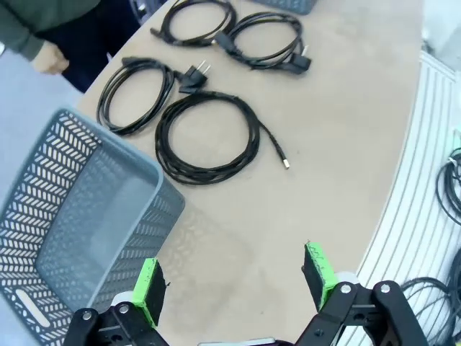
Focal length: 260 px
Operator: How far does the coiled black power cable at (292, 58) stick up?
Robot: 1.6 inches
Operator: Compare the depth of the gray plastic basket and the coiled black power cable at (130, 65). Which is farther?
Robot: the coiled black power cable
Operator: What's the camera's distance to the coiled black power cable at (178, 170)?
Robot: 15.7 inches
